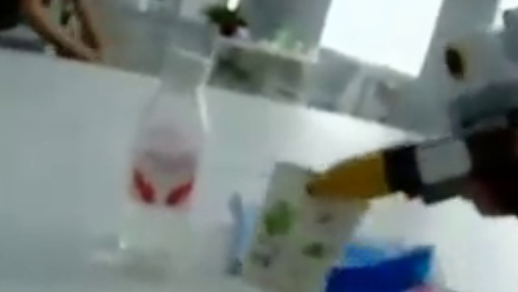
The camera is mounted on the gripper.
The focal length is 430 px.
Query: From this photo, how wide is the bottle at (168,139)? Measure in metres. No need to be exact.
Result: Approximately 0.05 metres
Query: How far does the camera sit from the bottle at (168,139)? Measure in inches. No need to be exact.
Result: Approximately 12 inches
